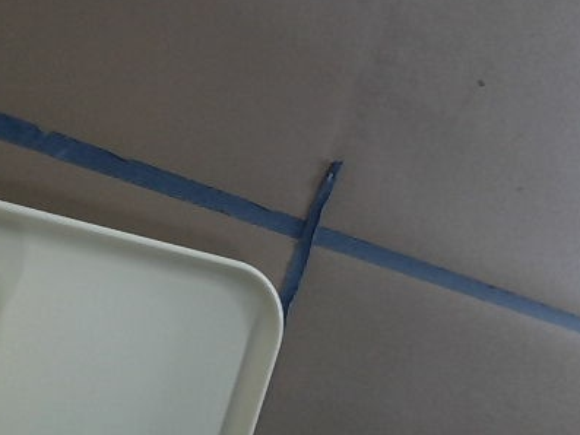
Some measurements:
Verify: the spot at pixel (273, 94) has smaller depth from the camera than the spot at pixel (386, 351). yes
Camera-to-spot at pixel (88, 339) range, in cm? 28.8cm
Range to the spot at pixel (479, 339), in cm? 41.1cm
